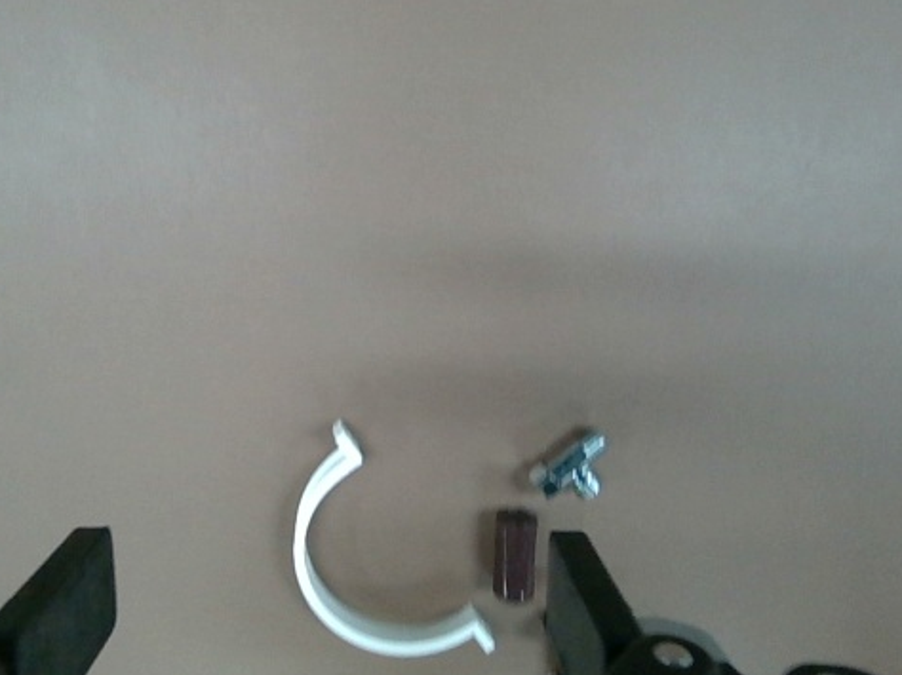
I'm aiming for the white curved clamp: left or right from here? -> right
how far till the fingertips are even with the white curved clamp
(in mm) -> 353
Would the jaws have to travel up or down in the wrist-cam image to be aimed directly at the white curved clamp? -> down
